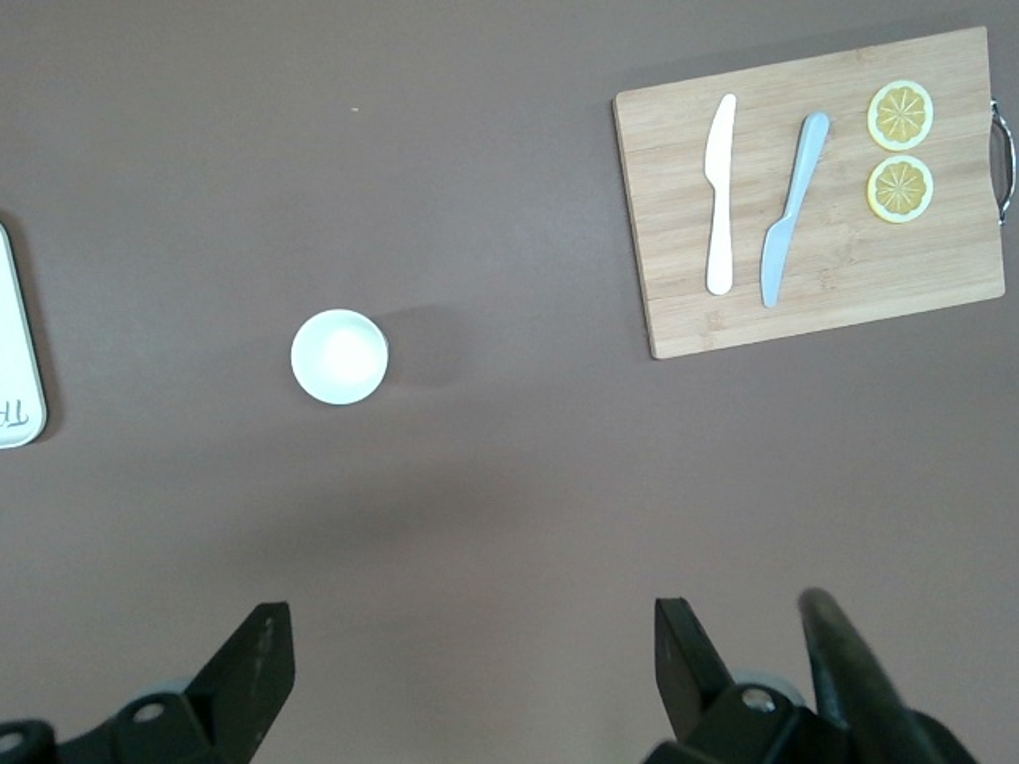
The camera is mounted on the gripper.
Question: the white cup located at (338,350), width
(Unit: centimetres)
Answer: I'd estimate 7.9 cm.

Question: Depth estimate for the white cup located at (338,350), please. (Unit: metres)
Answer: 0.518 m or so.

